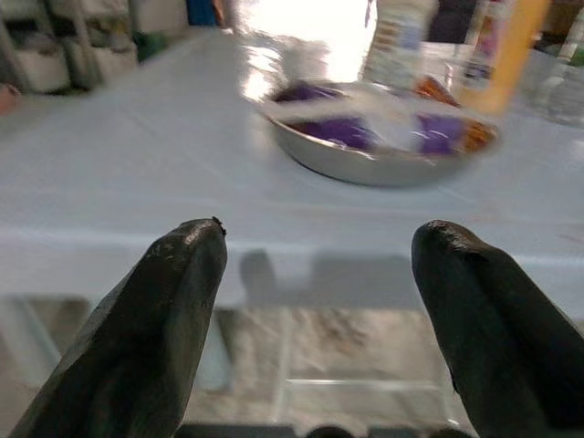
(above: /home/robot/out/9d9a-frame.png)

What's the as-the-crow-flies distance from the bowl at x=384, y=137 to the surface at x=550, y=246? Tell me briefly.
Estimated: 112mm.
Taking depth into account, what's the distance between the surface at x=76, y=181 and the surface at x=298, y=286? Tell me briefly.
My estimate is 152mm.
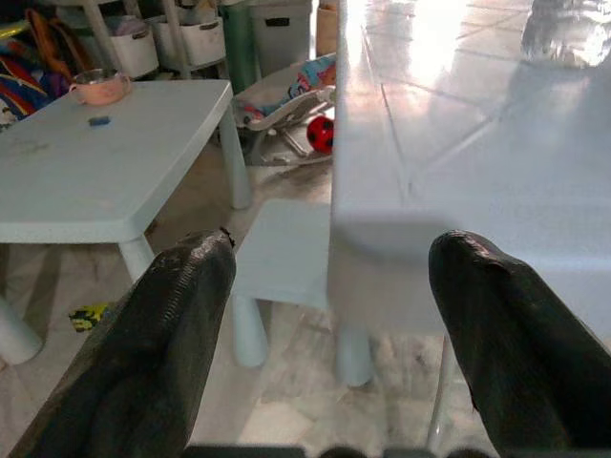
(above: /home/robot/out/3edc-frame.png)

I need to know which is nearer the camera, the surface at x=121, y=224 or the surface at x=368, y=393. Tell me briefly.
That would be the surface at x=121, y=224.
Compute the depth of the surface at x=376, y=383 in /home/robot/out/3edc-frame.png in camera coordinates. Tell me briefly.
Maybe 834mm.
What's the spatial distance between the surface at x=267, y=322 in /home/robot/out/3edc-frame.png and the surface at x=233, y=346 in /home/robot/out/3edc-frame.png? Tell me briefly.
The distance is about 99mm.
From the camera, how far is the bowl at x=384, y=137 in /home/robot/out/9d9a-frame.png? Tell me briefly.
I'd say 234mm.
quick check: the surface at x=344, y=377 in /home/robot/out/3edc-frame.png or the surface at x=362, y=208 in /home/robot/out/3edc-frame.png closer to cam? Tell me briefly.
Should be the surface at x=362, y=208 in /home/robot/out/3edc-frame.png.
